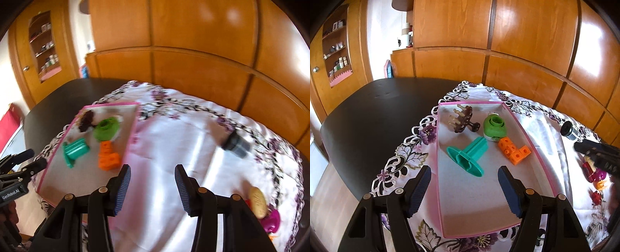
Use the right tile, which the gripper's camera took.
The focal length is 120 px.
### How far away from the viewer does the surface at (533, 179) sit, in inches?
The depth is 7.7 inches.

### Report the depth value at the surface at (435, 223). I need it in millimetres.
Around 140 millimetres.

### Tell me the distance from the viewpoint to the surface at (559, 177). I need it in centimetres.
Somewhere near 20.0 centimetres.

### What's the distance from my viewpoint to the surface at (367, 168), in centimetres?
The surface at (367, 168) sits about 18.9 centimetres away.

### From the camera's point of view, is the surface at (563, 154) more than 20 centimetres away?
Yes.

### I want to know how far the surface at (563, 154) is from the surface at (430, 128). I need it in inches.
Just about 14.8 inches.

